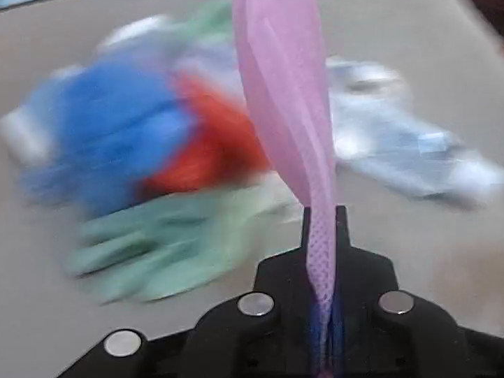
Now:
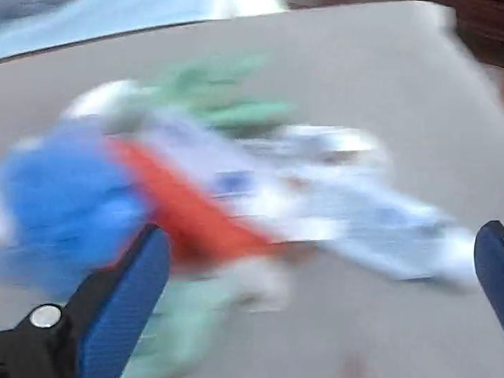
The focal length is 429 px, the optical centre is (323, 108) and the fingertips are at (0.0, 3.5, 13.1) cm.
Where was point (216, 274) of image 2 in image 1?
[256, 182]
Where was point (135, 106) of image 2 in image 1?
[171, 39]
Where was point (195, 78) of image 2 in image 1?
[228, 15]
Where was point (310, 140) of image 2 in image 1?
[338, 70]
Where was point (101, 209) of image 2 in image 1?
[150, 121]
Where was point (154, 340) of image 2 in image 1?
[196, 243]
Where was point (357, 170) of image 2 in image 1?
[380, 99]
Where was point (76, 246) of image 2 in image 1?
[127, 156]
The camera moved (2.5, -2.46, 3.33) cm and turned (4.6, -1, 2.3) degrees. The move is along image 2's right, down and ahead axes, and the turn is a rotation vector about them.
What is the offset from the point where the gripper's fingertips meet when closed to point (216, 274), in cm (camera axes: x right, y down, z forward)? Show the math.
Match in image 1: (256, 182)
Lens distortion: too large to triangulate
Depth by eye ≈ 22.0 cm
Right of the camera ≈ -5.9 cm
Down from the camera ≈ 9.2 cm
From the fingertips = (right, down, depth) − fingertips = (-5.9, 9.2, 22.0) − (0.0, 3.5, 13.1) = (-5.9, 5.7, 8.9) cm
Between the fingers? no
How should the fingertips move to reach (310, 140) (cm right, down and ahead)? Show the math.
Match in image 1: (338, 70)
Lens distortion: small
Corrected for the turn = (338, 70) rotated by (-4.6, 1, -2.3) degrees = (345, 104)
Shift in y = 104 − 140 = -36 px
Pixels from centre = 104 − 108 = -4 px
Depth = (focal length × move down − pixels from centre × move ahead) ÷ shift = (429 × (-2.46) − (-4) × 3.33) ÷ (-36) = (-1055.34 − (-13.32)) ÷ (-36) = -1042.02 ÷ (-36) = 28.9 cm
Right of the camera = (x − centre x) × depth ÷ focal length = (310 − 323) × 28.9 ÷ 429 = -0.9 cm
Down from the camera = (y − centre y) × depth ÷ focal length = (140 − 108) × 28.9 ÷ 429 = 2.2 cm
From the fingertips = (right, down, depth) − fingertips = (-0.9, 2.2, 28.9) − (0.0, 3.5, 13.1) = (-0.9, -1.3, 15.8) cm
Between the fingers? no
